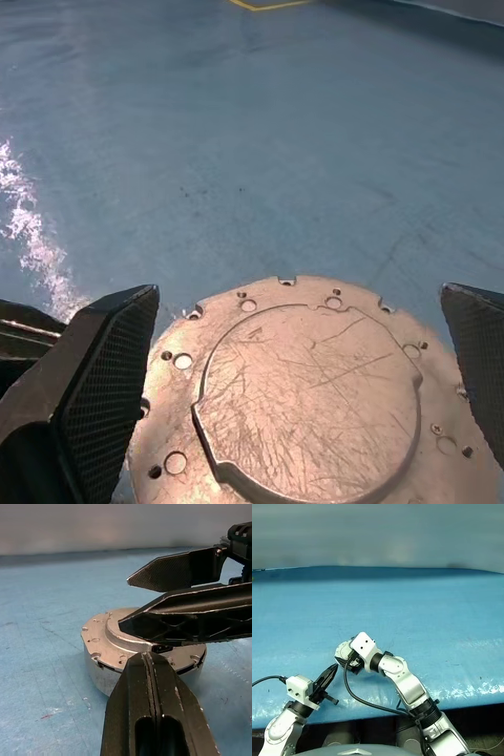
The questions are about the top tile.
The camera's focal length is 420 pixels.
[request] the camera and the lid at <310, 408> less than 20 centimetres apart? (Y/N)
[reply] Y.
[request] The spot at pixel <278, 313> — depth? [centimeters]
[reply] 12.2 centimetres.
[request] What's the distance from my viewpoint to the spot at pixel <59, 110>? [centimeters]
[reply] 36.0 centimetres.
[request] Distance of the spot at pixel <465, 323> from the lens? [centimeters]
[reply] 9.1 centimetres.
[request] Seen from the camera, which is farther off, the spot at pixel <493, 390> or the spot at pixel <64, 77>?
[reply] The spot at pixel <64, 77>.
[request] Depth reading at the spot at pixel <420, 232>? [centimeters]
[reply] 23.5 centimetres.
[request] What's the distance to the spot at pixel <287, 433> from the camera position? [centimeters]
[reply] 9.9 centimetres.
